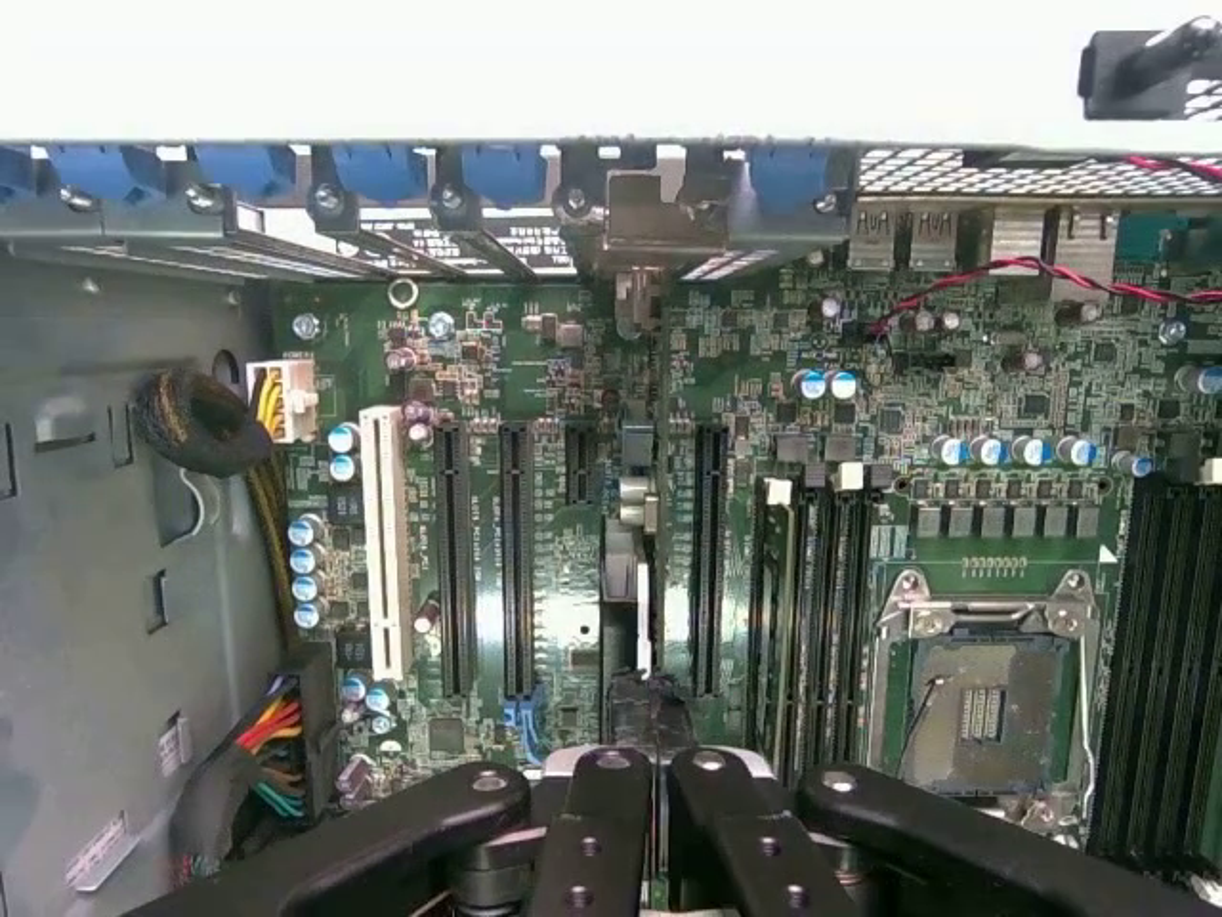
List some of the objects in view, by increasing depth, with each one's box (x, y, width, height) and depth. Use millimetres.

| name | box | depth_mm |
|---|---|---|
| blue plastic clip | [332, 143, 96, 60] | 109 |
| blue plastic clip | [462, 143, 84, 65] | 110 |
| blue plastic clip | [747, 145, 82, 71] | 110 |
| blue plastic clip | [48, 145, 118, 61] | 110 |
| blue plastic clip | [193, 143, 103, 58] | 111 |
| white PCI slot | [359, 405, 53, 275] | 225 |
| blue silver capacitor | [792, 369, 35, 32] | 227 |
| blue silver capacitor | [327, 422, 34, 33] | 228 |
| black memory slot | [689, 424, 38, 271] | 230 |
| blue silver capacitor | [328, 455, 29, 28] | 230 |
| black memory slot | [500, 422, 35, 277] | 231 |
| black expansion slot | [563, 420, 37, 86] | 231 |
| blue silver capacitor | [286, 514, 39, 32] | 232 |
| blue silver capacitor | [292, 575, 29, 29] | 236 |
| blue silver capacitor | [294, 600, 31, 30] | 237 |
| black expansion slot | [433, 422, 42, 273] | 241 |
| blue silver capacitor | [340, 672, 30, 31] | 242 |
| green motherboard | [271, 264, 951, 578] | 244 |
| black expansion slot | [1088, 478, 134, 399] | 256 |

